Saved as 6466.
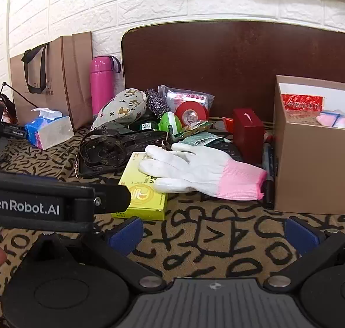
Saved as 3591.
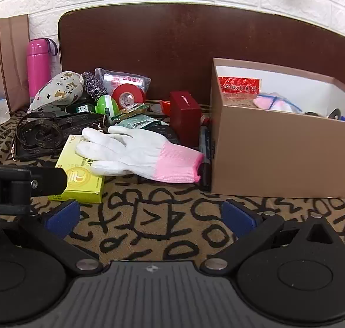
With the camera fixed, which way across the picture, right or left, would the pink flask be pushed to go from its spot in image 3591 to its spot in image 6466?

right

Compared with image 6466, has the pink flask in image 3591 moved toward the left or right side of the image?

left

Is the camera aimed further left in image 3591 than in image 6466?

no

